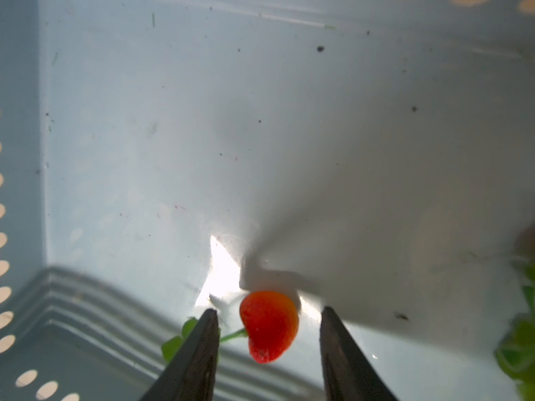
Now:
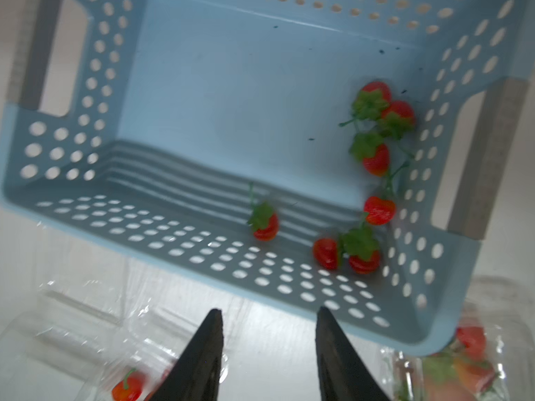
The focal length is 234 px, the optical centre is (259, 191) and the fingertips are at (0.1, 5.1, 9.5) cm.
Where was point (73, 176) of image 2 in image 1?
out of view
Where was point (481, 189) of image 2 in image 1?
out of view
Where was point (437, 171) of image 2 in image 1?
out of view
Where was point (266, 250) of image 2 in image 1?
out of view
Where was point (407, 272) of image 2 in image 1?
out of view
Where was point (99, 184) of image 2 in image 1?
[30, 342]
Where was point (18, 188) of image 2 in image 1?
out of view
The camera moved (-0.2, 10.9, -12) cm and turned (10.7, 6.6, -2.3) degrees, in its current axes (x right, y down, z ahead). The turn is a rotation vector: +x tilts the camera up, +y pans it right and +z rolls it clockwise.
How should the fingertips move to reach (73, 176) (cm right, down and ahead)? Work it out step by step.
Match in image 1: out of view, so can't triangulate
Depth by eye ≈ 20.5 cm
Right of the camera = (x - centre x) * depth / focal length = (73 - 259) * 20.5 / 234 = -16.3 cm
Down from the camera = (y - centre y) * depth / focal length = (176 - 191) * 20.5 / 234 = -1.3 cm
Offset = (right, down, depth) - fingertips = (-16.3, -1.3, 20.5) - (0.1, 5.1, 9.5) = (-16.4, -6.4, 11.0) cm
Would the fingertips close on that exact spot? no
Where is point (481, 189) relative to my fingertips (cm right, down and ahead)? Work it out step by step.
Match in image 1: out of view, so can't triangulate
Depth by eye ≈ 12.4 cm
Right of the camera = (x - centre x) * depth / focal length = (481 - 259) * 12.4 / 234 = 11.8 cm
Down from the camera = (y - centre y) * depth / focal length = (189 - 191) * 12.4 / 234 = -0.1 cm
Offset = (right, down, depth) - fingertips = (11.8, -0.1, 12.4) - (0.1, 5.1, 9.5) = (11.7, -5.2, 2.9) cm
Would the fingertips close on that exact spot? no
